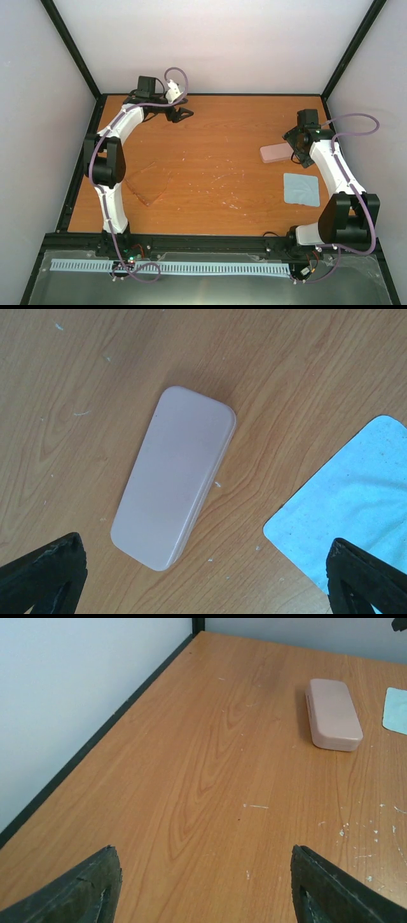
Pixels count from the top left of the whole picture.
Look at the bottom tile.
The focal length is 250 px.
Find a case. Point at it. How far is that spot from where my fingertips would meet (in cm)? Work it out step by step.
Where the fingertips would meet: pixel (205, 862), depth ~ 9.5 cm
Case: pixel (335, 713), depth ~ 40.7 cm
Ahead = object depth - fingertip depth = 40.7 - 9.5 = 31.2 cm
Right of the fingertips ~ 21.8 cm
Down from the fingertips ~ -13.0 cm
Straight-line distance = sqrt(ahead**2 + right**2 + down**2) = sqrt(31.2**2 + 21.8**2 + (-13.0)**2) = 40.2 cm
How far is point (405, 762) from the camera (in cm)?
38.1
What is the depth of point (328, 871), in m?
0.07
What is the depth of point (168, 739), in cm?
41.3
